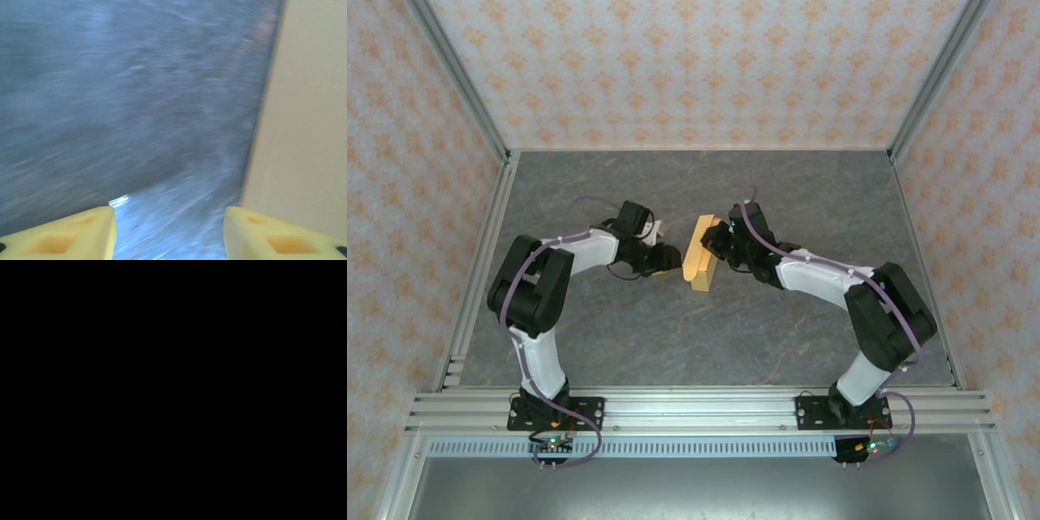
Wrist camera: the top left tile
Measured in 3D, the distance from the box at pixel <324, 111> to the point at <276, 195> is 4 cm.
Measured in 3D, the distance from the point at <150, 257> to the point at <63, 151> is 6 cm.
Measured in 3D, the distance from the point at <159, 202> to the point at <317, 73> is 9 cm.
